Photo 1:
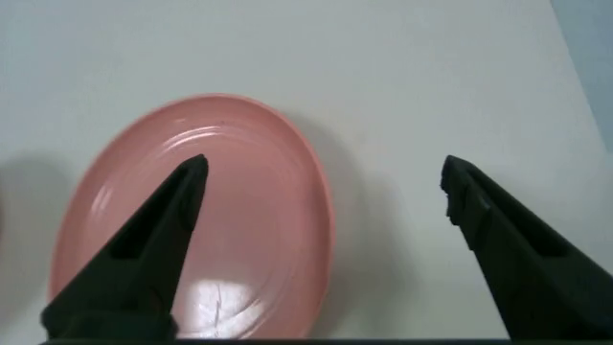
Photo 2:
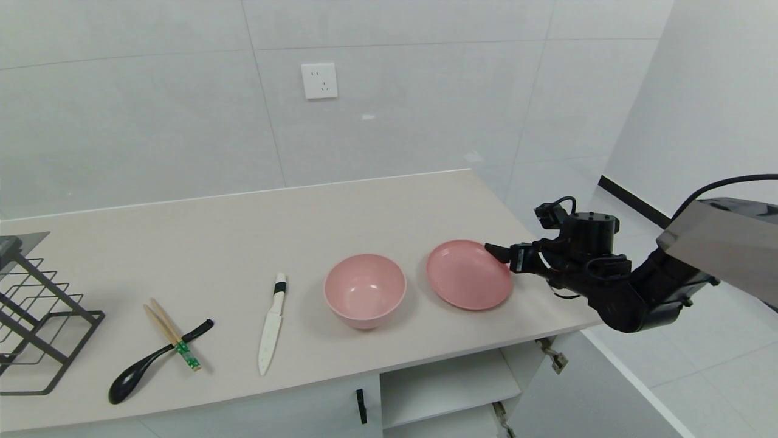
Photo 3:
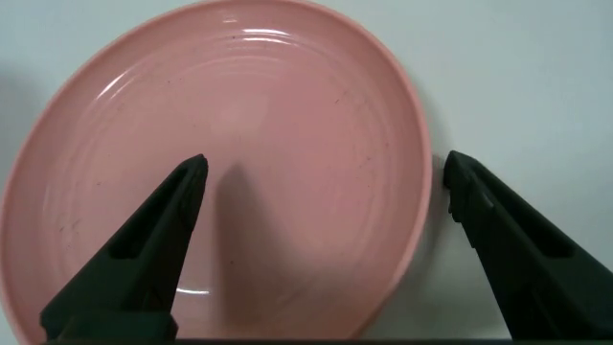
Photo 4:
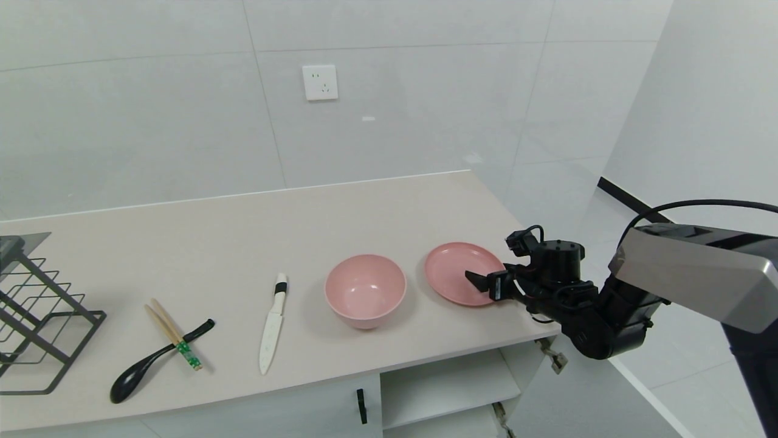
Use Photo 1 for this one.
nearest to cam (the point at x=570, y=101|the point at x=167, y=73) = the point at x=570, y=101
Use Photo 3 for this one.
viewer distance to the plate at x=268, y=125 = 0.135 meters
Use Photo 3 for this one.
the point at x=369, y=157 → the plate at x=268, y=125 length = 0.045 meters
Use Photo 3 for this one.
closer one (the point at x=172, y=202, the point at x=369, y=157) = the point at x=172, y=202
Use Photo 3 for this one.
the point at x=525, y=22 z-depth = 0.123 meters
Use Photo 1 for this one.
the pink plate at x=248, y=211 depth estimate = 0.188 meters
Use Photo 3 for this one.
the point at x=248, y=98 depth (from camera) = 0.139 meters
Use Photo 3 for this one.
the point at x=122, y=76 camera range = 0.145 meters
